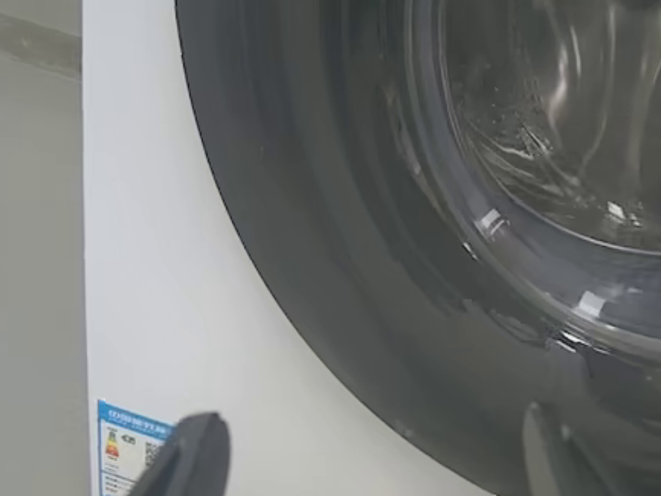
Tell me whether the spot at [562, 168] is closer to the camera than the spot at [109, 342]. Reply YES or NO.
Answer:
YES
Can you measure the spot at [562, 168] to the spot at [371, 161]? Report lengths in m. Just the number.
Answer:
0.103
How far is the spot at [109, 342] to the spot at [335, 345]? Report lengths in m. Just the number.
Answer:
0.162
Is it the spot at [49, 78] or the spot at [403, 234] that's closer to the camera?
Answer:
spot at [403, 234]
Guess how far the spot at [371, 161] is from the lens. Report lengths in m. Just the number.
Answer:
0.361
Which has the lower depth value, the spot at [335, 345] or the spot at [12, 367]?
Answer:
spot at [335, 345]
